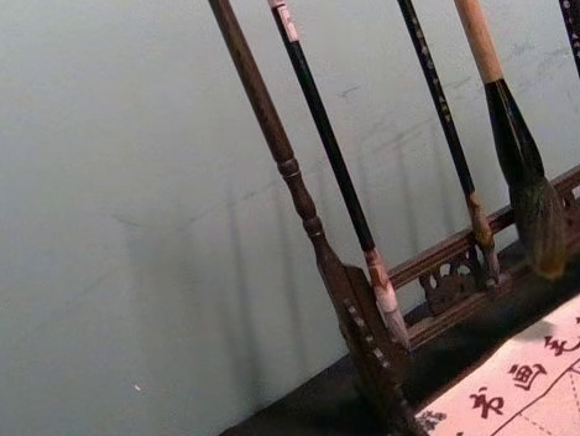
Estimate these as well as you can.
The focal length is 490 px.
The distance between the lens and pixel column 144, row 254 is 369 millimetres.
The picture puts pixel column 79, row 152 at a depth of 339 millimetres.
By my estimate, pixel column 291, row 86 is 368 millimetres from the camera.
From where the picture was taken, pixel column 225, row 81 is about 364 millimetres away.
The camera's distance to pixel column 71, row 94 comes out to 328 millimetres.
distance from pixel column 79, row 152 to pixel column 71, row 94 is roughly 41 millimetres
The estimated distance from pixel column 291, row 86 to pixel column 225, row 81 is 50 millimetres.
